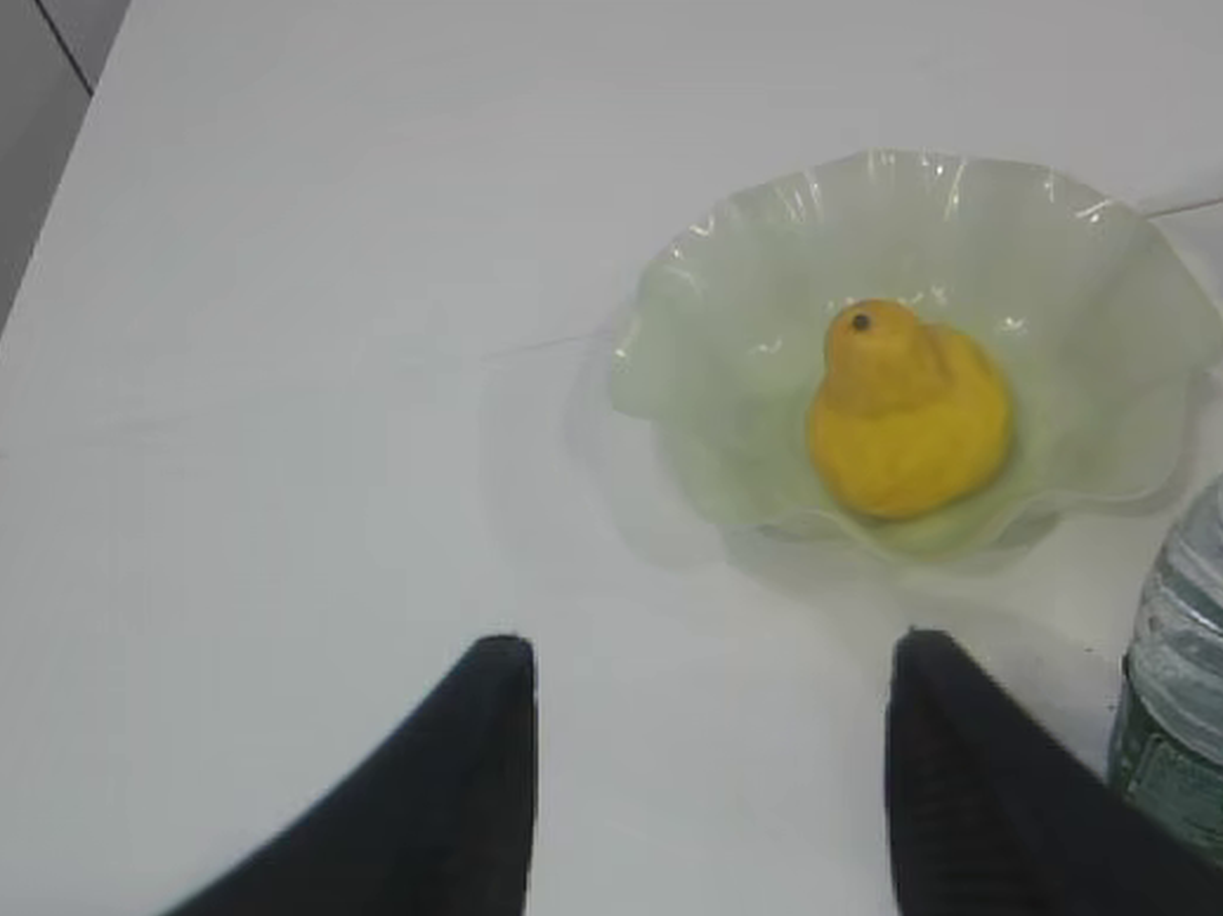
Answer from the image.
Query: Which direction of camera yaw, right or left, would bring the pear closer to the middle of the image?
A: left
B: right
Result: B: right
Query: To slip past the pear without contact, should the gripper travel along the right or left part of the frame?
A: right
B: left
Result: B: left
